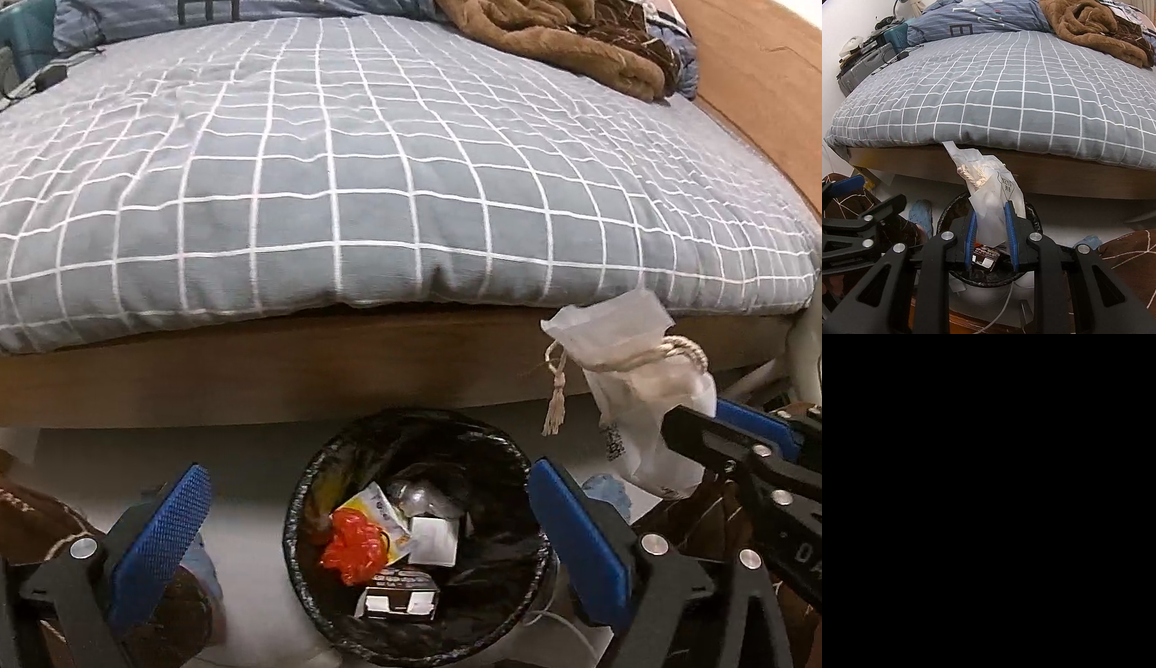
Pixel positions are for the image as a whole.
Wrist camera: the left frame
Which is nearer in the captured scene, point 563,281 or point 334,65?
point 563,281

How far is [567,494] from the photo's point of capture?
0.09 meters

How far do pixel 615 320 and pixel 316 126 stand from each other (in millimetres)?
254

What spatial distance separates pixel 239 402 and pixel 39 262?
231 mm

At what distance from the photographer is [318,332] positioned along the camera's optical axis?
291 millimetres

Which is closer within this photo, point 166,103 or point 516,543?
point 166,103

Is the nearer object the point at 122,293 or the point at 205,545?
the point at 122,293

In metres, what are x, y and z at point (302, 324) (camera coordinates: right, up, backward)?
(-0.079, 0.007, -0.284)

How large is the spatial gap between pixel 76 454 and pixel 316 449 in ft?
1.61

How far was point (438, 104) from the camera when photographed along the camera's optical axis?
342 mm

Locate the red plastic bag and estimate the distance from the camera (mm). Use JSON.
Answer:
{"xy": [354, 545], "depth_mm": 426}

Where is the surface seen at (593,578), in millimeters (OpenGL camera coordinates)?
(42, -53, -69)

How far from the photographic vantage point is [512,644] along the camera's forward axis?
500mm

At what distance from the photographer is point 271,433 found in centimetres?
64.9

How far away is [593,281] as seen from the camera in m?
0.28

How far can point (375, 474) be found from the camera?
1.580ft

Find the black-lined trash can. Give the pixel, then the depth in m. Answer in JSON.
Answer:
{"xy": [306, 487], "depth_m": 0.364}

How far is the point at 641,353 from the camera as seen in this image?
135 millimetres

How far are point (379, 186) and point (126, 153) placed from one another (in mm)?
209
